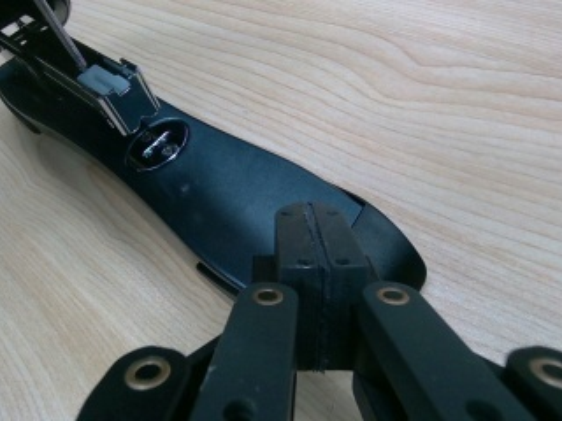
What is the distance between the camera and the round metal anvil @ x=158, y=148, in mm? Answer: 149 mm
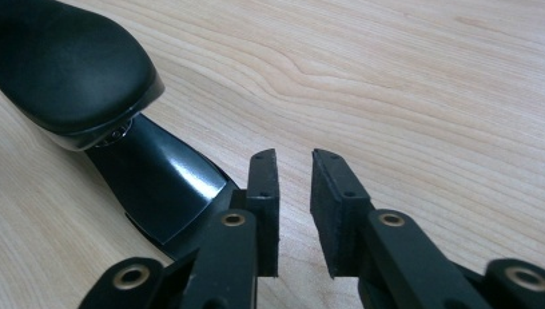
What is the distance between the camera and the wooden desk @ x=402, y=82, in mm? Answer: 191 mm
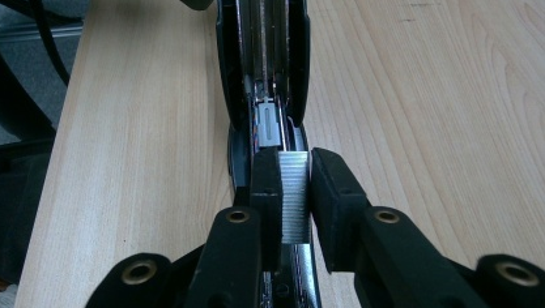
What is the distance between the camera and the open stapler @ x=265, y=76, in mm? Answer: 170 mm
